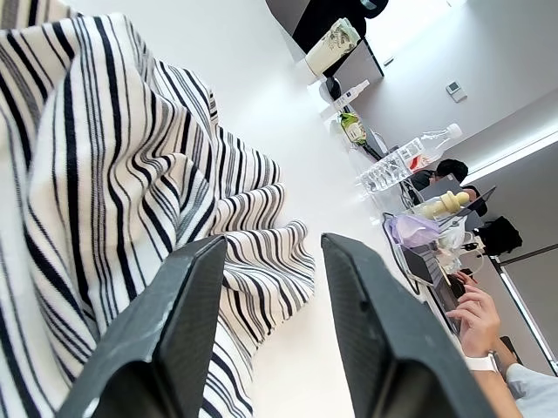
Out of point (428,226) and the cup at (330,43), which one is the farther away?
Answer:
The cup at (330,43)
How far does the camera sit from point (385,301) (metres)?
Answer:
0.061 m
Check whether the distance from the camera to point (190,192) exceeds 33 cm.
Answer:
Nope
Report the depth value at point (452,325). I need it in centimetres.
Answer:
61.6 cm
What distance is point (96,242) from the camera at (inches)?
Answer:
4.8 in
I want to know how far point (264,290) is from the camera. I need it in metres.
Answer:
0.190 m
